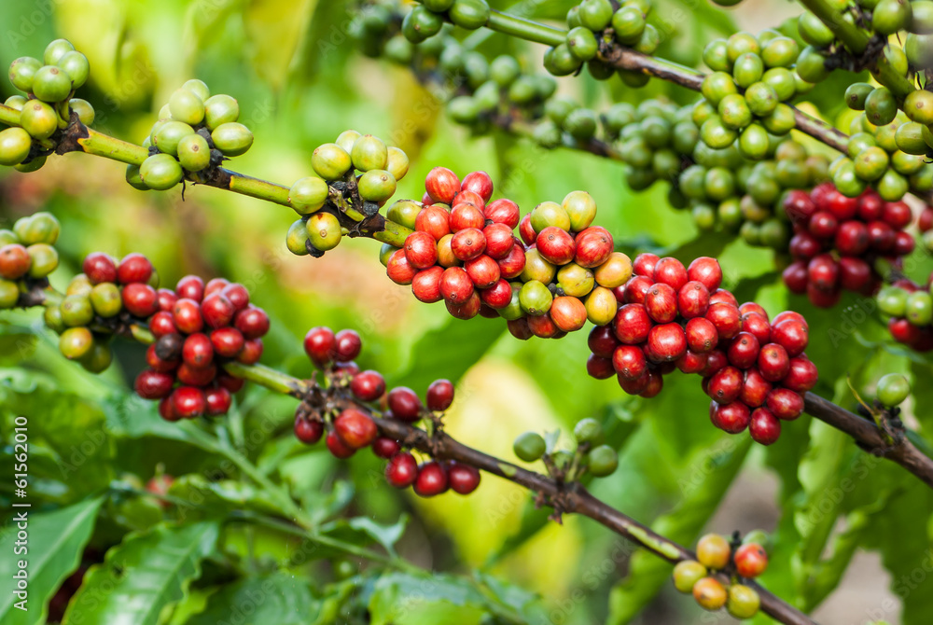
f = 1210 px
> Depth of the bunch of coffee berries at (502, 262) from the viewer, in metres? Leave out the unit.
0.399
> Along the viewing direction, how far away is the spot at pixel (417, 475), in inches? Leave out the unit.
19.2
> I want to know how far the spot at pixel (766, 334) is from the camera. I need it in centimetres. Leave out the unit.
42.0
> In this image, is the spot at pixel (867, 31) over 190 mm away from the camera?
yes
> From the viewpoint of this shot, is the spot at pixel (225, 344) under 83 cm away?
yes
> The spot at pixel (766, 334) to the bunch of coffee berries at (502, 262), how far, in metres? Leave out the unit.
0.097
